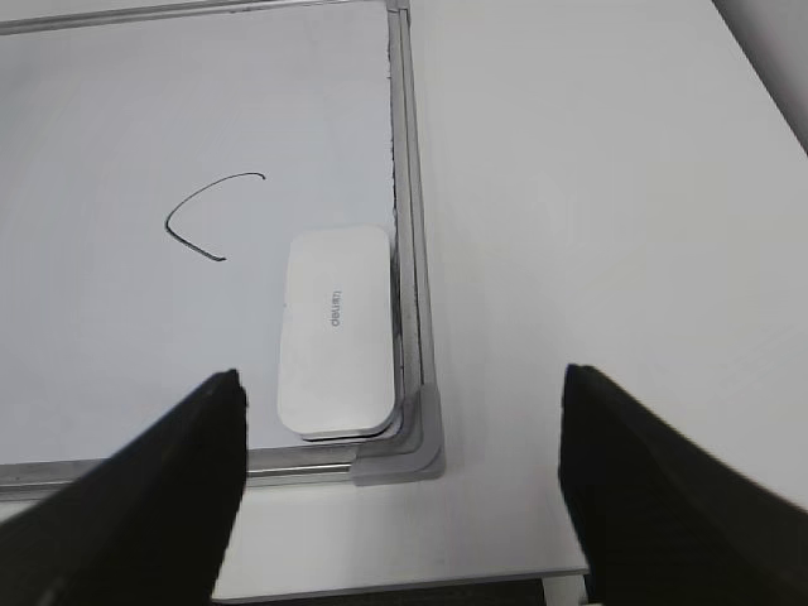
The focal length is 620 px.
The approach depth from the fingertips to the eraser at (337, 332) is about 8 in.
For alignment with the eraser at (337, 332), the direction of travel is left.
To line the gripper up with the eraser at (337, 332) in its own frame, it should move 1 in left and 4 in down.
